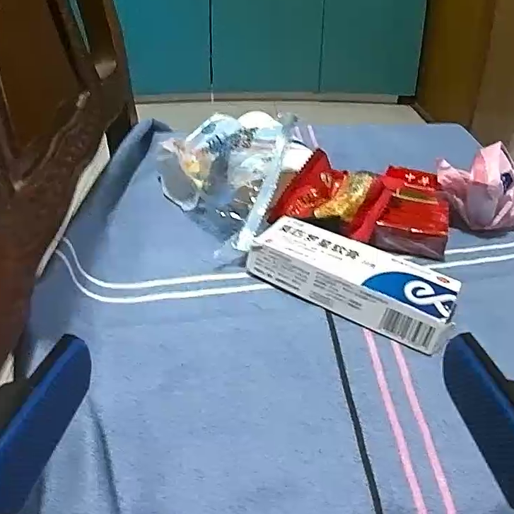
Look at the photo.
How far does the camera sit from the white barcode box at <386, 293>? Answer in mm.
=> About 242 mm.
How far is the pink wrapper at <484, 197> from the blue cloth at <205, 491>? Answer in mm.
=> The distance is about 276 mm.
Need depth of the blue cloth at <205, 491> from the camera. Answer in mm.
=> Roughly 169 mm from the viewpoint.
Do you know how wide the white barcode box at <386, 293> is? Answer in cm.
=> 4.9 cm wide.
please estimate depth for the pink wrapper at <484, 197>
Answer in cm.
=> 30.4 cm from the camera.
